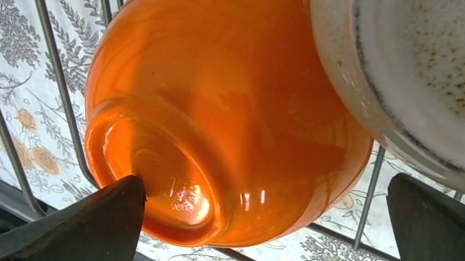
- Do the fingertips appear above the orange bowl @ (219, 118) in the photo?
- no
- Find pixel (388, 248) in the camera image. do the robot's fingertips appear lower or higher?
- higher
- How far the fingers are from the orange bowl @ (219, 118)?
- 37 millimetres
